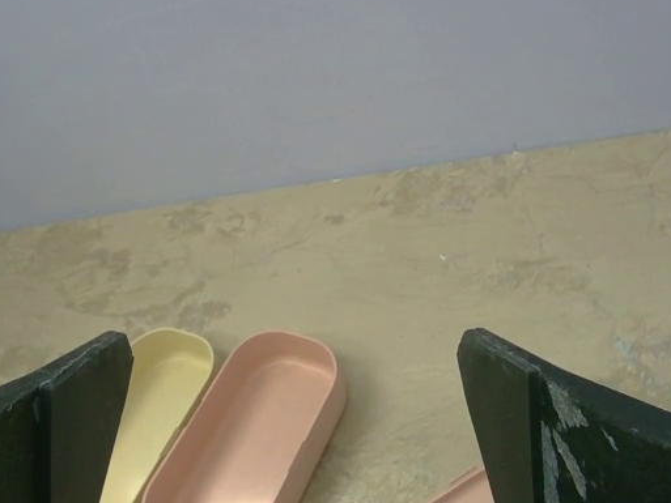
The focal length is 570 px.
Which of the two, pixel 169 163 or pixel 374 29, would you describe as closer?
pixel 374 29

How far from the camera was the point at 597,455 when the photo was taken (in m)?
0.084

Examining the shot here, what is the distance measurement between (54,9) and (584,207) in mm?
567

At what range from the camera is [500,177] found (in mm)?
606

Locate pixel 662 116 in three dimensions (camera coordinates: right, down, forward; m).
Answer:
(0.326, -0.135, 0.583)

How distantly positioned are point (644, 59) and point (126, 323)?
58.0cm

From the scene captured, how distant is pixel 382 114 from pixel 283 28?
0.452ft

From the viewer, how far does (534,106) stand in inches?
23.23

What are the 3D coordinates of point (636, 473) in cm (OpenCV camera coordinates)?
(3.9, 2.9, 7.5)

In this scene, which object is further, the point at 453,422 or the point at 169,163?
the point at 169,163

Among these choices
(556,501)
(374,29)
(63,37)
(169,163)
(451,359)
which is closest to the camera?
(556,501)

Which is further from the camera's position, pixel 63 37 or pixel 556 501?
pixel 63 37

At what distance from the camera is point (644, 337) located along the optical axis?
444 millimetres

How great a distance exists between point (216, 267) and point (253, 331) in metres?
0.111

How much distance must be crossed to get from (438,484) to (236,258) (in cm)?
32.9

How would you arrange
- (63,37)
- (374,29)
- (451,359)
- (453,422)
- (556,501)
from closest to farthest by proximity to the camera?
1. (556,501)
2. (453,422)
3. (451,359)
4. (374,29)
5. (63,37)

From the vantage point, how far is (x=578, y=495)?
89 millimetres

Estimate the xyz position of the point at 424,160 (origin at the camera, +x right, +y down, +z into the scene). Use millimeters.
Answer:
(100, -104, 651)

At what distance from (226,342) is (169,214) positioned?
24.6 cm

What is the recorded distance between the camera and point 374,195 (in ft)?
2.098

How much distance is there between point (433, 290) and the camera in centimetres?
52.7

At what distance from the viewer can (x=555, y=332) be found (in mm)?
467

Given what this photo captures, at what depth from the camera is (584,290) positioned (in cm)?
48.6
